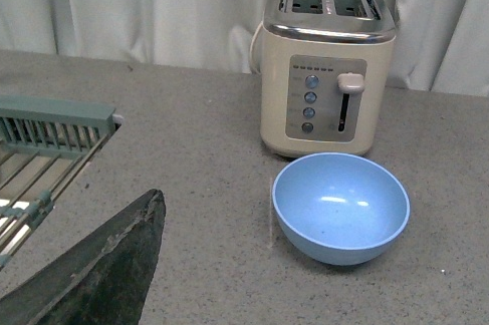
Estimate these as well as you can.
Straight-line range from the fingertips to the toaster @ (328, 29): 35 cm.
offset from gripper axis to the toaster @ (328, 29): Right 3 cm / down 5 cm.
